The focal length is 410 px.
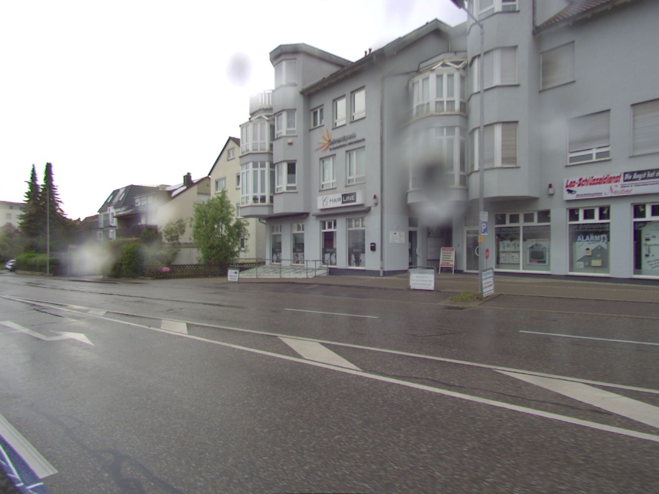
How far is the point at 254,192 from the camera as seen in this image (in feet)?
78.9

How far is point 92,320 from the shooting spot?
10.0 metres

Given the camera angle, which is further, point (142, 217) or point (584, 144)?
point (142, 217)

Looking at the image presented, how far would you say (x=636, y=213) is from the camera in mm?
13784

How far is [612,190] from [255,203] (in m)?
19.0

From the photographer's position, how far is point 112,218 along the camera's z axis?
2474 inches

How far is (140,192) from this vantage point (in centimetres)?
6184

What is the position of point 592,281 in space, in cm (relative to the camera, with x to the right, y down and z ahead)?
(939, 119, 1471)

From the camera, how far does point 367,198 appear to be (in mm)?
19167

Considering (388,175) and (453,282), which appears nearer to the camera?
(453,282)

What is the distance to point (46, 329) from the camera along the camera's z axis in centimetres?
885

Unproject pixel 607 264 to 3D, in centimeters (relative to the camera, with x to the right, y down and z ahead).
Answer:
(986, 61, 1466)

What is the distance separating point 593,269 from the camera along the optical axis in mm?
14943

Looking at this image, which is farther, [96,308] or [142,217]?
[142,217]

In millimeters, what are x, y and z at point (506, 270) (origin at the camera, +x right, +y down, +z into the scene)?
(7413, 950, 17271)

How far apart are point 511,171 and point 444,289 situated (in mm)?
5235

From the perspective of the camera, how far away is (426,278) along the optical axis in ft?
46.1

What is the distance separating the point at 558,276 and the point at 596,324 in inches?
79.3

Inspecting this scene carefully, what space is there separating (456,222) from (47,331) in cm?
1603

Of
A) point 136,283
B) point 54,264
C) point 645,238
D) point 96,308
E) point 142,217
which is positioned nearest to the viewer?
point 96,308

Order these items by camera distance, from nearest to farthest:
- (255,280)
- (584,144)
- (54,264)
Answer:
(584,144)
(255,280)
(54,264)

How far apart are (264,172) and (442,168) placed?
428 inches

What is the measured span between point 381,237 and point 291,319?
8508mm
